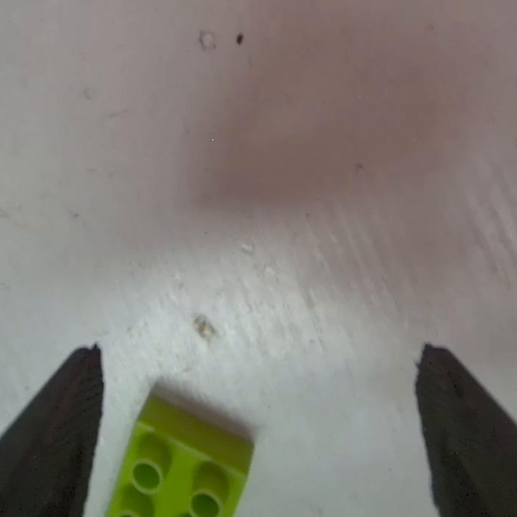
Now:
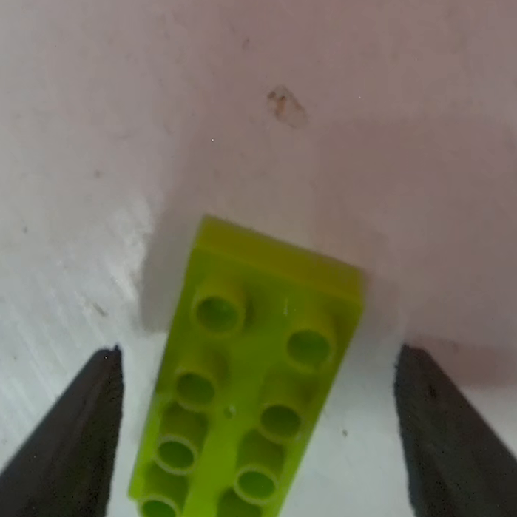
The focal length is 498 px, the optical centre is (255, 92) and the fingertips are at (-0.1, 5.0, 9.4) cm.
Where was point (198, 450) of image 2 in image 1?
out of view
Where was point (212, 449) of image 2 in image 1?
out of view
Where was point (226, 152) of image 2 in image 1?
[166, 353]
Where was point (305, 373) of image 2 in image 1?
out of view
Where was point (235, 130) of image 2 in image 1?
[172, 339]
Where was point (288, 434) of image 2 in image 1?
out of view
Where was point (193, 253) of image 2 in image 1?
[135, 426]
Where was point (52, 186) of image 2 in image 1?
[48, 359]
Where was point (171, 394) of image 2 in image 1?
out of view
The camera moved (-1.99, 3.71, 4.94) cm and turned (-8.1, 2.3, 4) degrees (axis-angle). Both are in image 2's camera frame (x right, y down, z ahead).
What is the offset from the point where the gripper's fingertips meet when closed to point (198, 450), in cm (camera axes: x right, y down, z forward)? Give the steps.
Same point in image 1: out of view, so can't triangulate
Depth ≈ 9.4 cm
Right of the camera ≈ -1.1 cm
Down from the camera ≈ 6.4 cm
From the fingertips = (right, down, depth) − fingertips = (-1.1, 6.4, 9.4) − (-0.1, 5.0, 9.4) = (-1.0, 1.4, 0.0) cm
Between the fingers? maybe
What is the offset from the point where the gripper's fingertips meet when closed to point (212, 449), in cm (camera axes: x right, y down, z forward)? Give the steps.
Same point in image 1: out of view, so can't triangulate
Depth ≈ 9.8 cm
Right of the camera ≈ -0.8 cm
Down from the camera ≈ 6.6 cm
From the fingertips = (right, down, depth) − fingertips = (-0.8, 6.6, 9.8) − (-0.1, 5.0, 9.4) = (-0.7, 1.6, 0.4) cm
Between the fingers? maybe
